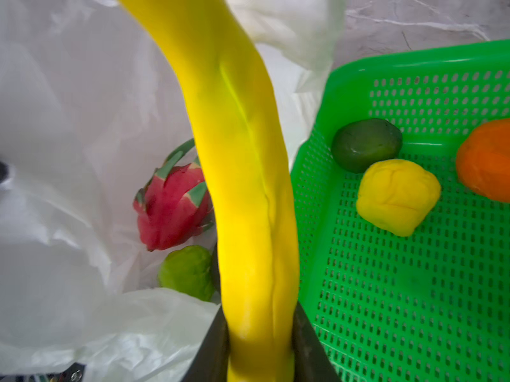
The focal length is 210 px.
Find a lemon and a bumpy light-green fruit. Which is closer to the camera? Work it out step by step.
Lemon: at (397, 195), depth: about 19.5 cm
Bumpy light-green fruit: at (187, 273), depth: about 25.5 cm
Comparison: 19.5 < 25.5
Answer: lemon
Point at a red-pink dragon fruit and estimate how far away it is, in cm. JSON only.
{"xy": [171, 204], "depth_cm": 28.5}
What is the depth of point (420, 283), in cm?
21.1
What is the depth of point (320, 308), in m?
0.24
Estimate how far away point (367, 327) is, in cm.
21.4
